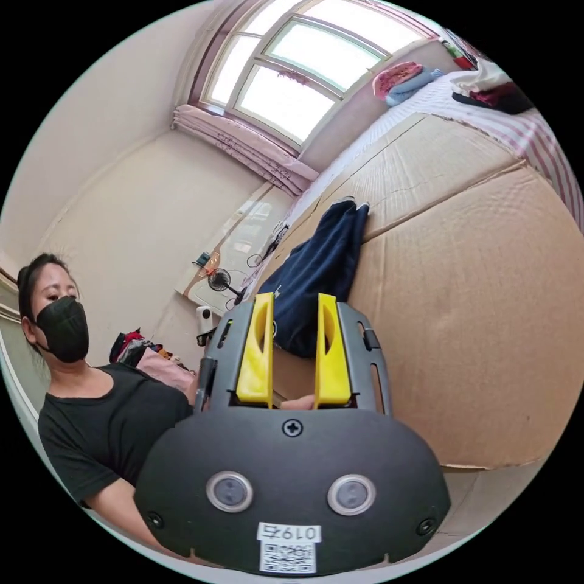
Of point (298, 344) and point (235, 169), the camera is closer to point (298, 344).
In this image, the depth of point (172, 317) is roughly 1.59 meters.
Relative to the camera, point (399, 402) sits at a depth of 0.12 meters.
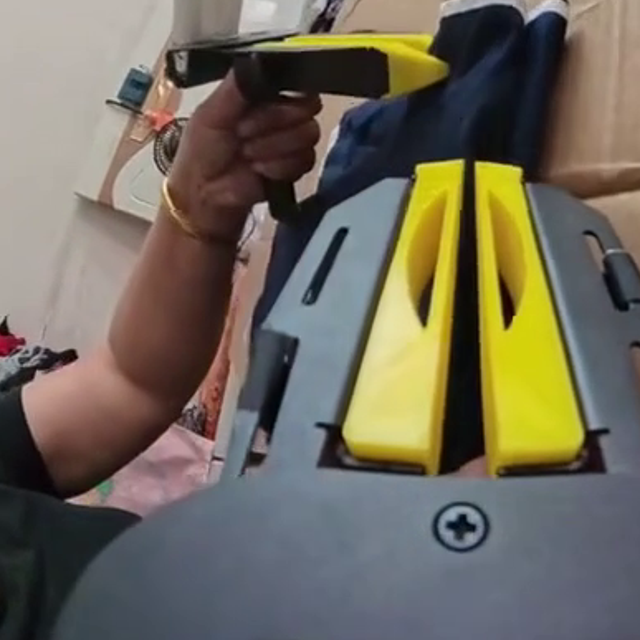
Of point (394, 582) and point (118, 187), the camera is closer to point (394, 582).
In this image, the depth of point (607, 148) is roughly 0.16 meters.
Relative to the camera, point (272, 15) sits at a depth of 1.78 meters.
